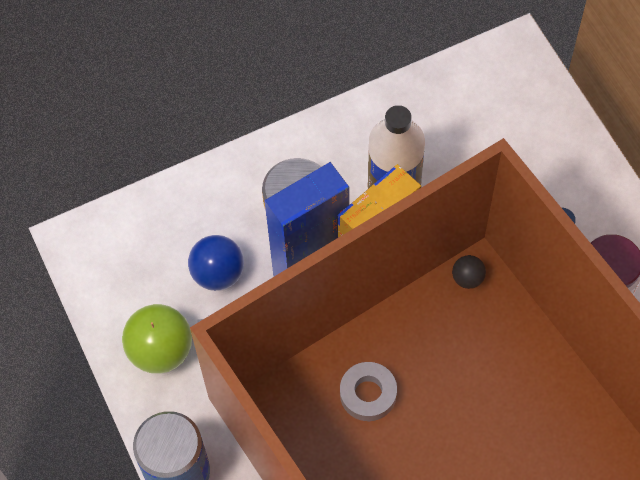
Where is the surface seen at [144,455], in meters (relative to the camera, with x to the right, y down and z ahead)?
(-0.187, 0.230, 1.540)

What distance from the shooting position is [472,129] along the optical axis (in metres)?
1.831

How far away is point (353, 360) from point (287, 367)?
0.256 ft

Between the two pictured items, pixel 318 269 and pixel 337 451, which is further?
pixel 337 451

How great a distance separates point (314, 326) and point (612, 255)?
1.143 feet

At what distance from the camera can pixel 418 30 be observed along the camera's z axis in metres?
2.947

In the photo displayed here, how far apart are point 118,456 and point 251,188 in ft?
3.061

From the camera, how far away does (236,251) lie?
170.4cm

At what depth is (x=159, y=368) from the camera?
5.422 ft

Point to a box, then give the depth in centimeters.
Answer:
(305, 216), 156.3 centimeters

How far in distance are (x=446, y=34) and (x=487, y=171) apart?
139.6 cm

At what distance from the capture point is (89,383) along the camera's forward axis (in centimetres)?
263.1

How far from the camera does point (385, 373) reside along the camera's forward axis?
1668mm

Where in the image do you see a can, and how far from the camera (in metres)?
(170, 448), 1.543 metres

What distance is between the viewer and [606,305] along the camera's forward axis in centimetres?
153.6

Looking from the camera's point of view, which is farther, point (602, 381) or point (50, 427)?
point (50, 427)

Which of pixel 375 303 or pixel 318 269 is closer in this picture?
pixel 318 269

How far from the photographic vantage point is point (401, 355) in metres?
1.698

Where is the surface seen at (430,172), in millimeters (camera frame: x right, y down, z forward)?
(138, -84, 1805)
